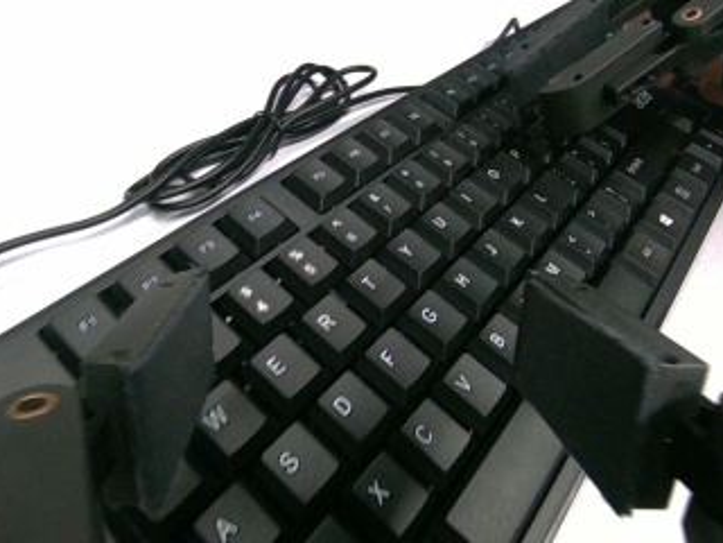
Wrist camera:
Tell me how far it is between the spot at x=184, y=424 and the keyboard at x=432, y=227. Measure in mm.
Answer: 110 mm.
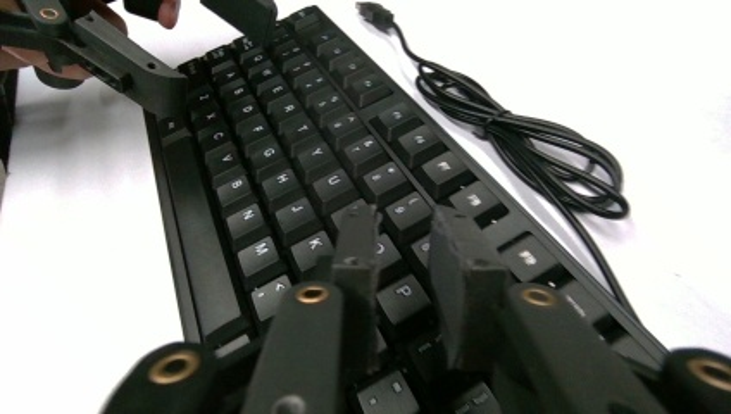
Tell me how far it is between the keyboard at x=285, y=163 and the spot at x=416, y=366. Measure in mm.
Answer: 102 mm.
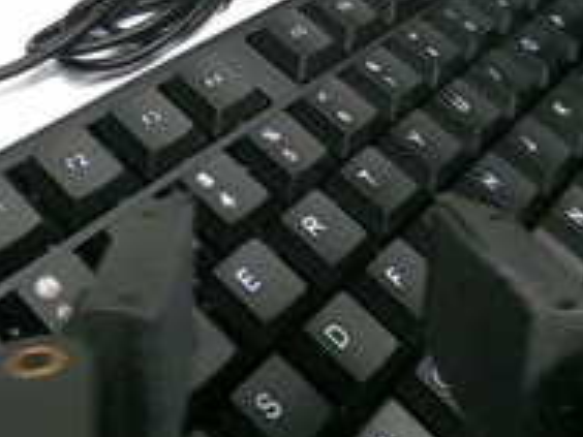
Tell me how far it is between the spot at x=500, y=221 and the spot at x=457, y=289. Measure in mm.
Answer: 11 mm.
